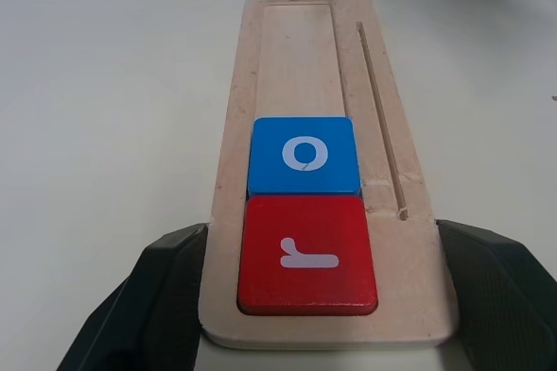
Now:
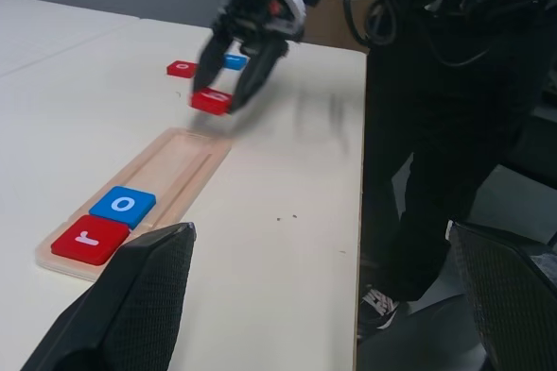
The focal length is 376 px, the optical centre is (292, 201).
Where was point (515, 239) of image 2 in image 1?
on the gripper
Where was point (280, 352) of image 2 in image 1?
out of view
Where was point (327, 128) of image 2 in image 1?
out of view
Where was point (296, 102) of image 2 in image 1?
out of view
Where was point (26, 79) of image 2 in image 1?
out of view
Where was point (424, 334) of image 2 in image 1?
out of view
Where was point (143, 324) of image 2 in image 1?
on the gripper
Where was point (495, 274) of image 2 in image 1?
on the gripper
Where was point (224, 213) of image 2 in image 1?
[470, 120]
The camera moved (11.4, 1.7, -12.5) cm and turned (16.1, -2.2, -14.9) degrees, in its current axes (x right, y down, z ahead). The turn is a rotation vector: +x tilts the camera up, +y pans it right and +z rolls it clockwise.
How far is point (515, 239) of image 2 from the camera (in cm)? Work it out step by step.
Same point in image 1: it moves with the camera, so can't triangulate
Depth by eye ≈ 8.0 cm
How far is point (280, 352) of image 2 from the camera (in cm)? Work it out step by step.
Same point in image 1: out of view, so can't triangulate
Depth by eye ≈ 17.9 cm
